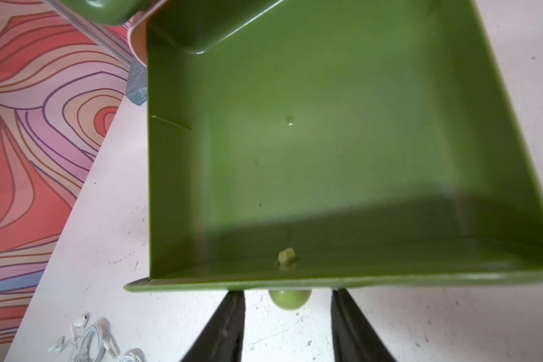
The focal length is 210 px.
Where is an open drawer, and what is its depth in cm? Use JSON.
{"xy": [326, 141], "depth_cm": 13.0}
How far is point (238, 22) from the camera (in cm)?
16.5
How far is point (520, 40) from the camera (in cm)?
16.7
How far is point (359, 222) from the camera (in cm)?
11.7
